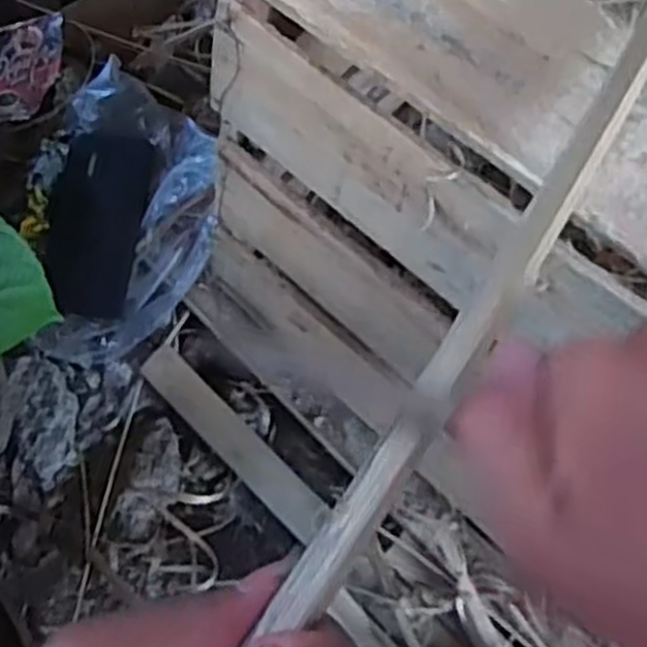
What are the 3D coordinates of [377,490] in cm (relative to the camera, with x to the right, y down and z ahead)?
(1.3, 4.5, 26.4)

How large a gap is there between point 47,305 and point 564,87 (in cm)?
26.3

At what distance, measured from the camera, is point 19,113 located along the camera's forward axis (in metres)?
0.72

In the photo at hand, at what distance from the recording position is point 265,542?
2.234 feet

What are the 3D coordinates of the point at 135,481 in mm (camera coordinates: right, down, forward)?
(-147, 116, 655)

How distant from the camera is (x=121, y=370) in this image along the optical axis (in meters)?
0.68

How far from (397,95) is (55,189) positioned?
1.418 ft

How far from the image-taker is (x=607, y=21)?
36.5 centimetres

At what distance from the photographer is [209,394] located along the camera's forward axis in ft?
2.22

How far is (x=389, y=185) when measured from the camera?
393mm

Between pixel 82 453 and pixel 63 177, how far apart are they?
9.12 inches

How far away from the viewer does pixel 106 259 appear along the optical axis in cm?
68.7

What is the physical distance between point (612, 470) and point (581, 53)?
200mm

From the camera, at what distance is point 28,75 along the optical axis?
717 millimetres

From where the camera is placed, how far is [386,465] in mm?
266

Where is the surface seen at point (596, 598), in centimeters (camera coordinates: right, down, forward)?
(6.0, 6.0, 22.9)

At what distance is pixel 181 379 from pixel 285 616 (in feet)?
1.43
